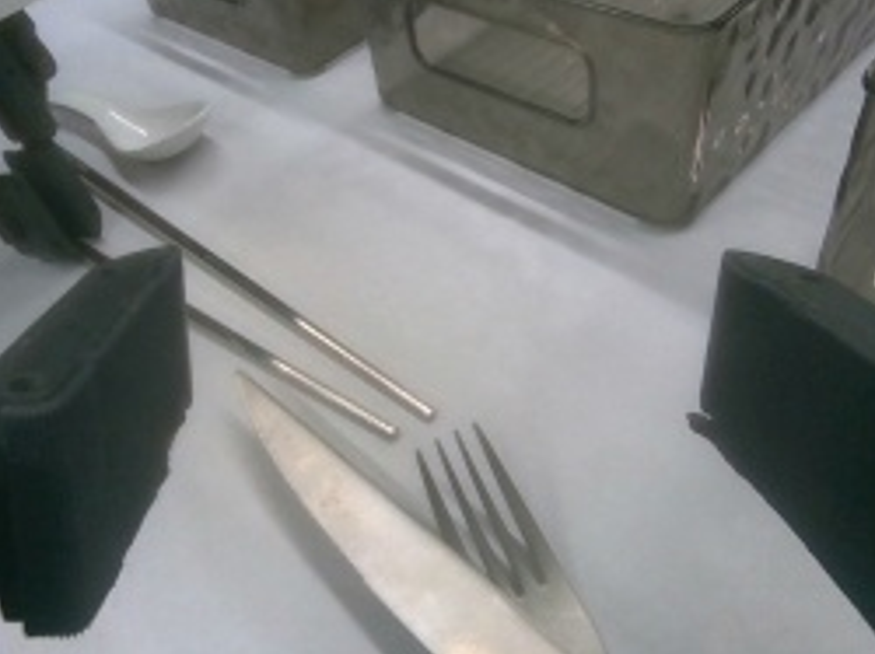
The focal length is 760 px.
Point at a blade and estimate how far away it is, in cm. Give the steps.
Pixel: (446, 603)
Endpoints: (359, 567), (406, 515)
Span in pixels = √((406 − 359)² + (567 − 515)²) = 70 px
Real span ≈ 1.6 cm
Distance from the camera = focal length × real span / span in pixels = 760 × 1.6 / 70 = 17.4 cm
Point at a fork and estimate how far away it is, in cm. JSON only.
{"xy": [519, 564], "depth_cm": 18.2}
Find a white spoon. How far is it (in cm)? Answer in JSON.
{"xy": [152, 131], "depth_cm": 33.9}
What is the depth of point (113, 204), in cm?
32.0
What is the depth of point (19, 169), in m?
0.286
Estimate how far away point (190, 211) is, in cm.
30.8
